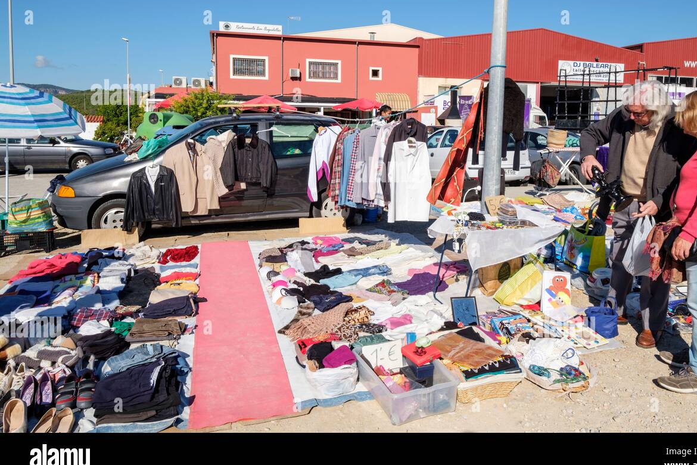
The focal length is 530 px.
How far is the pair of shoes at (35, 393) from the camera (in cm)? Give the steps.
Edges: (41, 371), (40, 414)
Real size ≈ 29.9 cm
Apparent size = √((41 − 40)² + (414 − 371)²) = 43 px
Depth = focal length × real size ÷ apparent size = 530 × 29.9 ÷ 43 = 368.5 cm
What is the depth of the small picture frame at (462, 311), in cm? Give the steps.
Edges: (464, 296), (464, 325)
Real size ≈ 28.5 cm
Apparent size = 325 − 296 = 29 px
Depth = focal length × real size ÷ apparent size = 530 × 28.5 ÷ 29 = 520.9 cm
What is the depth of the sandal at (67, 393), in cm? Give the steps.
Edges: (71, 373), (68, 407)
Real size ≈ 24.3 cm
Apparent size = √((71 − 68)² + (407 − 373)²) = 34 px
Depth = focal length × real size ÷ apparent size = 530 × 24.3 ÷ 34 = 378.8 cm
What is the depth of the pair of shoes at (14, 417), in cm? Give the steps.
Edges: (14, 398), (14, 432)
Real size ≈ 22.4 cm
Apparent size = 432 − 398 = 34 px
Depth = focal length × real size ÷ apparent size = 530 × 22.4 ÷ 34 = 349.2 cm
